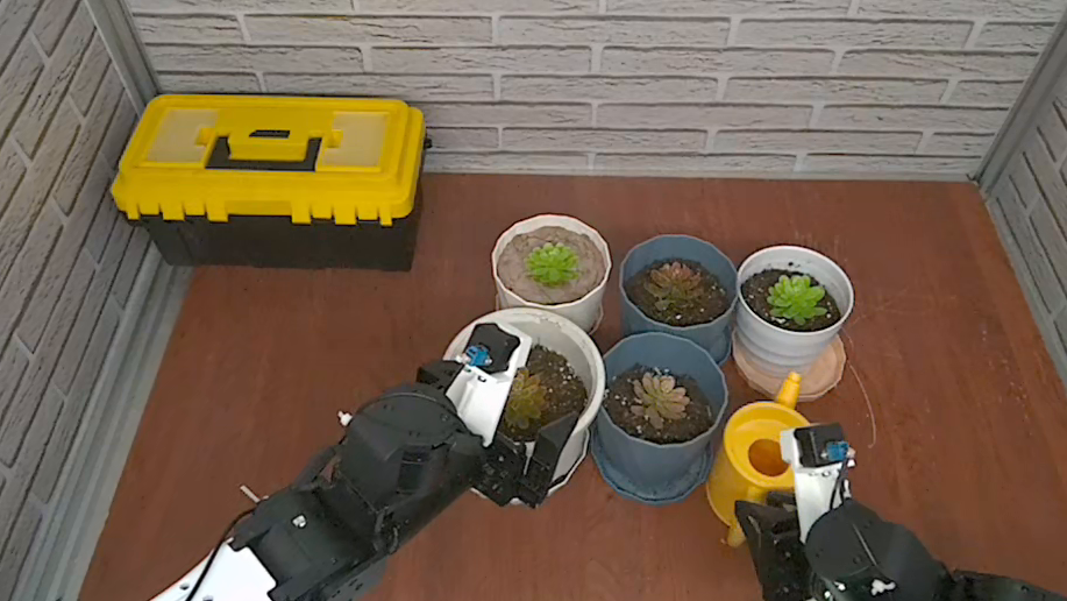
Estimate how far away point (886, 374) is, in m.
1.03
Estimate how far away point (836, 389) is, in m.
1.01
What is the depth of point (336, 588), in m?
0.54
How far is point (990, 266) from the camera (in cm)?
113.4
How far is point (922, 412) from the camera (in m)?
0.99
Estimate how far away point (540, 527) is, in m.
0.91
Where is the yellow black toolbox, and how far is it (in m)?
(333, 184), 1.022 m
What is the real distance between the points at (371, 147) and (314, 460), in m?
0.51
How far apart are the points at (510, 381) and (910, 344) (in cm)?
63.1
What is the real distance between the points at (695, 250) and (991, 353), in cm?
40.5
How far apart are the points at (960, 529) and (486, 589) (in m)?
0.51
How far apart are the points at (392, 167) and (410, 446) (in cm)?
50.7
